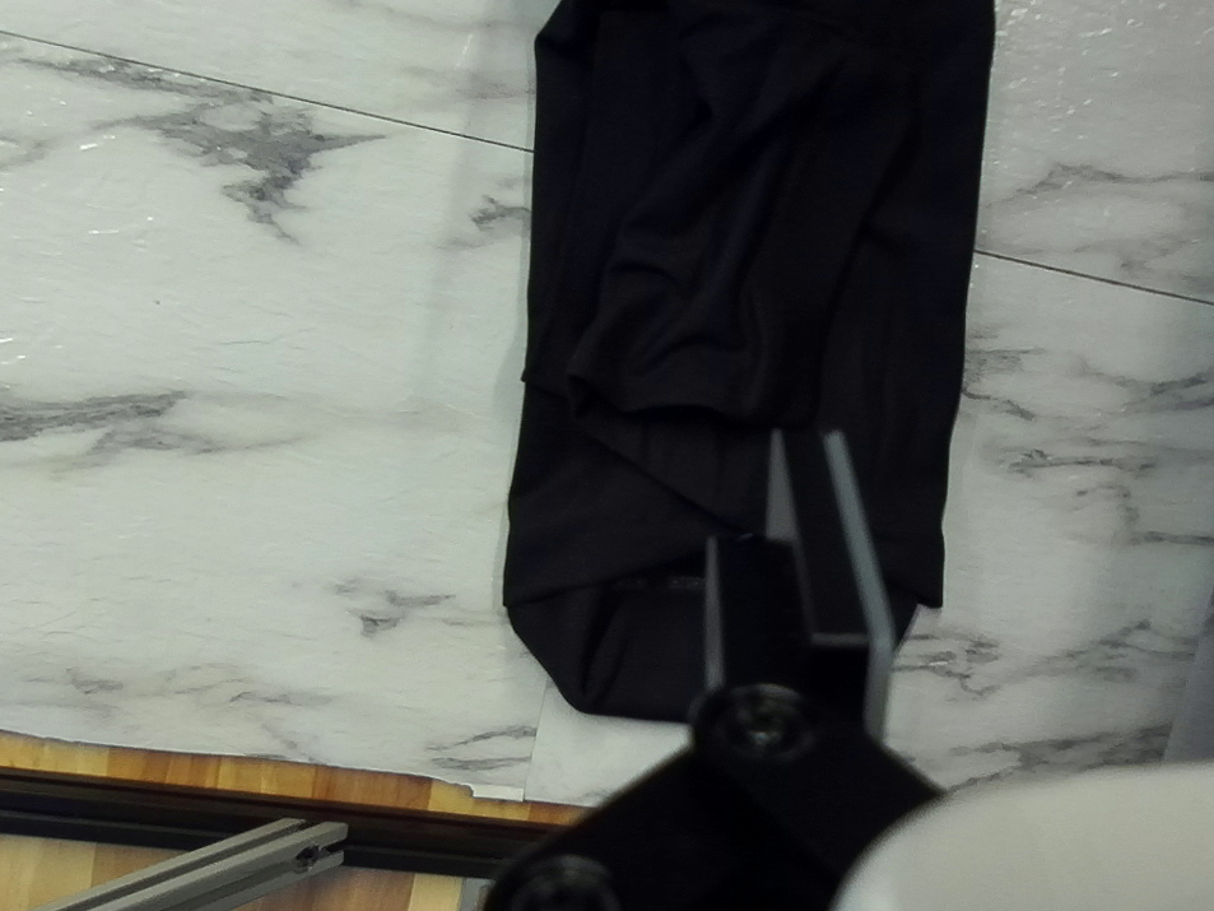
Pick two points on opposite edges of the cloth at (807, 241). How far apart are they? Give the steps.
Physical size: about 18.5 cm
Endpoints: (531, 241), (972, 241)
Size in pixels = 972 - 531 = 441 px
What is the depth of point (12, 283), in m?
0.508
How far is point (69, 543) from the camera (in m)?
0.535
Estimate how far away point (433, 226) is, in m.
0.533
